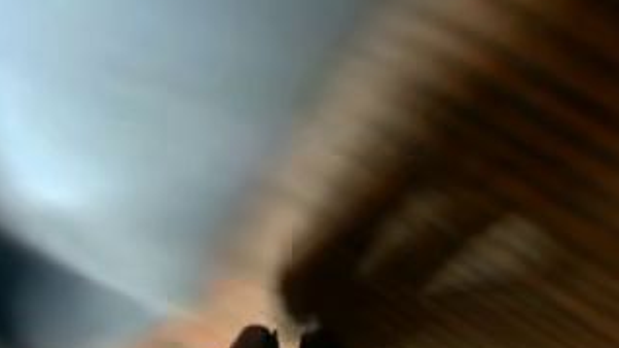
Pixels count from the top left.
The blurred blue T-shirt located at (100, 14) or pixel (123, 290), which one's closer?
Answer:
the blurred blue T-shirt located at (100, 14)
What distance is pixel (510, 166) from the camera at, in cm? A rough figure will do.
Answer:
roughly 7 centimeters
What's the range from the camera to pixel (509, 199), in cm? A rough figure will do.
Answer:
roughly 7 centimeters
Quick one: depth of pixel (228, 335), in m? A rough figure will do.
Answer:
roughly 0.11 meters
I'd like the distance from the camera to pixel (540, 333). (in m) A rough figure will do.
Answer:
roughly 0.08 meters
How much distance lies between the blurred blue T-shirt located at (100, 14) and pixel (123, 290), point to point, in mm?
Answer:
roughly 49 millimeters
